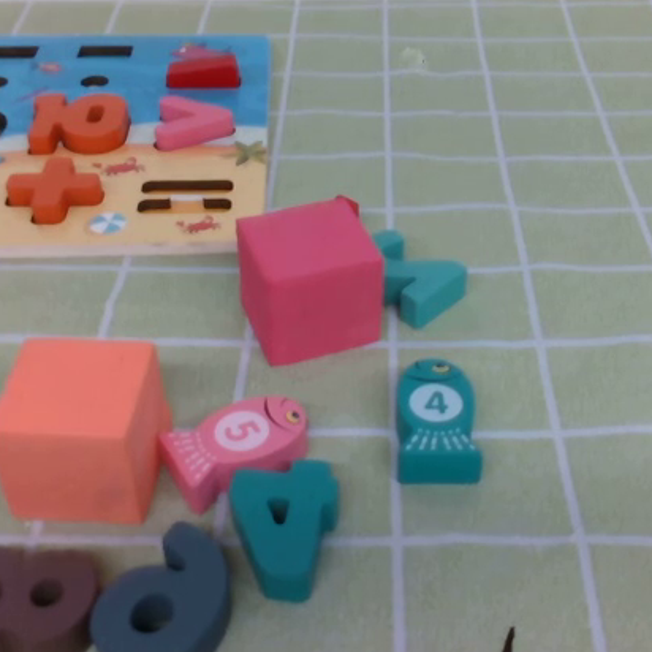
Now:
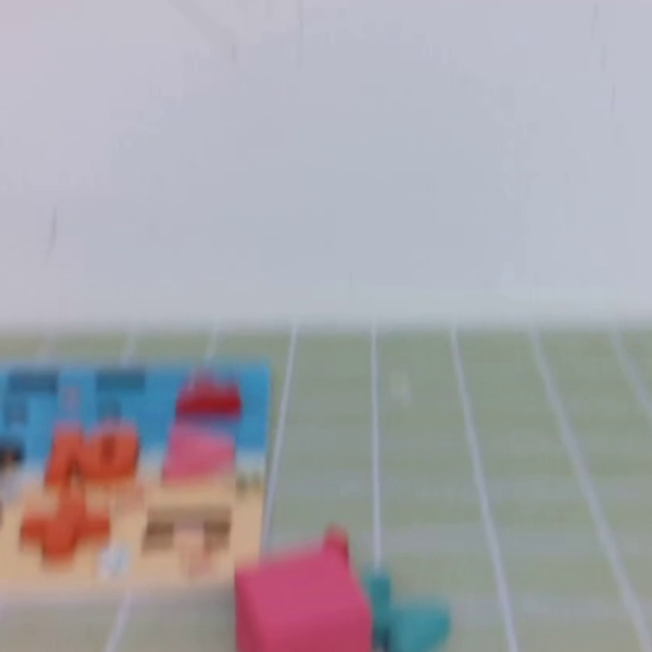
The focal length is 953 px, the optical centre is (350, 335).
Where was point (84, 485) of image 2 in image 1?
[71, 151]
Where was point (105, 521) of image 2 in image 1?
[96, 186]
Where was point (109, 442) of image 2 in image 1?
[96, 109]
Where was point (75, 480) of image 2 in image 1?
[61, 146]
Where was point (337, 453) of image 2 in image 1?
[345, 125]
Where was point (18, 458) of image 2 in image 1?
out of view
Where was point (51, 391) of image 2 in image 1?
[30, 65]
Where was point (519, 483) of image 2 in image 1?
[543, 151]
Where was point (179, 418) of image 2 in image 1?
[171, 88]
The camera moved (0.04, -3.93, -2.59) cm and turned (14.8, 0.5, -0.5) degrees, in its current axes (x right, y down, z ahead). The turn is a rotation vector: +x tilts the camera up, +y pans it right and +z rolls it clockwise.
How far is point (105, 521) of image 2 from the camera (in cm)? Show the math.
In image 1: (96, 186)
Lens distortion: small
Without the rotation = (96, 186) rotated by (-14.8, -0.5, 0.5) degrees = (89, 431)
Parallax in y = 431 − 521 = -90 px
Pixels from centre = 431 − 335 = 96 px
Depth = (focal length × move down − pixels from centre × move ahead) ÷ parallax = (953 × (-3.93) − 96 × (-2.59)) ÷ (-90) = (-3745.29 − (-248.64)) ÷ (-90) = -3496.65 ÷ (-90) = 38.9 cm
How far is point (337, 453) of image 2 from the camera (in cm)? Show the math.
In image 1: (345, 125)
Lens distortion: small
Without the rotation = (345, 125) rotated by (-14.8, -0.5, 0.5) degrees = (338, 374)
Parallax in y = 374 − 453 = -79 px
Pixels from centre = 374 − 335 = 39 px
Depth = (focal length × move down − pixels from centre × move ahead) ÷ parallax = (953 × (-3.93) − 39 × (-2.59)) ÷ (-79) = (-3745.29 − (-101.01)) ÷ (-79) = -3644.28 ÷ (-79) = 46.1 cm
